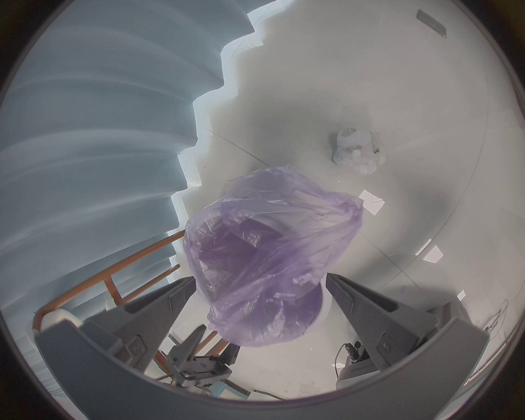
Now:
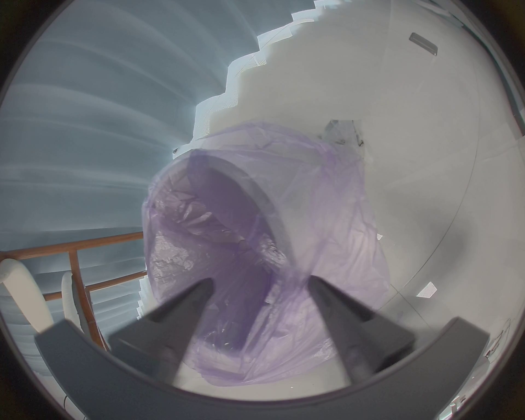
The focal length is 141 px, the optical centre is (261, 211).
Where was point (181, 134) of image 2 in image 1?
[184, 139]
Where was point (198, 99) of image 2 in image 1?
[194, 95]
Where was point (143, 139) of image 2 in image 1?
[145, 151]
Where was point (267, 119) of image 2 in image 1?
[276, 114]
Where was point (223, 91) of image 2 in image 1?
[221, 84]
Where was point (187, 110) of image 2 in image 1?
[184, 110]
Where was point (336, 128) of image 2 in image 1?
[353, 136]
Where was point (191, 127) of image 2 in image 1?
[193, 128]
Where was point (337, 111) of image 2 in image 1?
[350, 105]
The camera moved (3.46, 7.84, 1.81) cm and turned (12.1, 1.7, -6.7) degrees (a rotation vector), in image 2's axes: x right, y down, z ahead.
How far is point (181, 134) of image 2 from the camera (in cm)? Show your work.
Match in image 1: (184, 139)
Lens distortion: too large to triangulate
Estimated depth ~ 36.8 cm
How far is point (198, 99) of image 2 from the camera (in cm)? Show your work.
Match in image 1: (194, 95)
Lens distortion: too large to triangulate
Estimated depth ~ 37.5 cm
